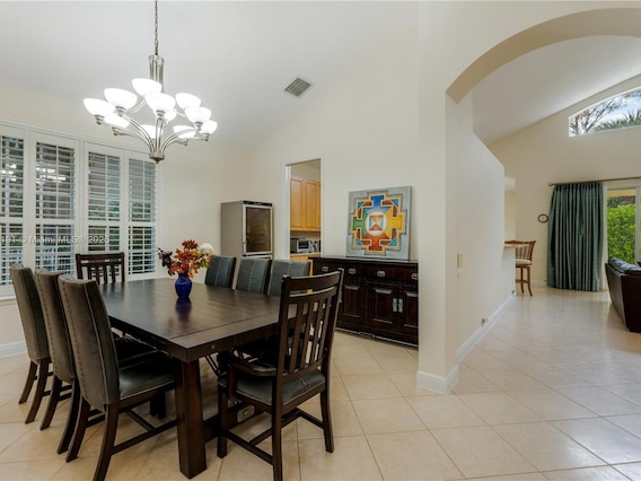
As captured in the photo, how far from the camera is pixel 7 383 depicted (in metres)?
2.70

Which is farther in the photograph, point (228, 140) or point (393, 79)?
point (228, 140)

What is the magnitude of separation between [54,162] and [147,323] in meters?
2.85

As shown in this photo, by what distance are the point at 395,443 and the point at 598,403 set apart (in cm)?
162

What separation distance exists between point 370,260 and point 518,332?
82.9 inches

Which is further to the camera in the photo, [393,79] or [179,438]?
[393,79]

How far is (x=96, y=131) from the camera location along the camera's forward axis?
3.81 m

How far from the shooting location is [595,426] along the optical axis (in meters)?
2.02

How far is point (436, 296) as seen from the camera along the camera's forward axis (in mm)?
2488

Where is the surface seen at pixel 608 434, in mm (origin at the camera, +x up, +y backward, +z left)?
(-1184, -1938, -1766)

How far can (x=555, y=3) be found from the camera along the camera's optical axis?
6.26 ft

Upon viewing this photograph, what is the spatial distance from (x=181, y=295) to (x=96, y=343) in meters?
0.98

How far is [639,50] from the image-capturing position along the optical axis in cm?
466

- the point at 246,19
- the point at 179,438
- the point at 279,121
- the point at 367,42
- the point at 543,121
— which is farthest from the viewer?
the point at 543,121

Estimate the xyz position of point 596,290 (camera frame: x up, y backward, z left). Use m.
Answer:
(-1.04, -6.57, -5.73)

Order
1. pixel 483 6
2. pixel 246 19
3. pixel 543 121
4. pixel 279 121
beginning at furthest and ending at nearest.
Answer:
pixel 543 121 > pixel 279 121 > pixel 246 19 > pixel 483 6

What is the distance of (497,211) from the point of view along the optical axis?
4.71 m

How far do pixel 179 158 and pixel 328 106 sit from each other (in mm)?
2231

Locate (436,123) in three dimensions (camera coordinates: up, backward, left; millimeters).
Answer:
(891, -2437, -884)

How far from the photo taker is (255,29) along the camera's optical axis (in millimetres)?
3293

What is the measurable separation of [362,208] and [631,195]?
20.2ft

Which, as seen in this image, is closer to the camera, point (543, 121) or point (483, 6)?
point (483, 6)

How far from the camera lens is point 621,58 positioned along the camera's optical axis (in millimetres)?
4801
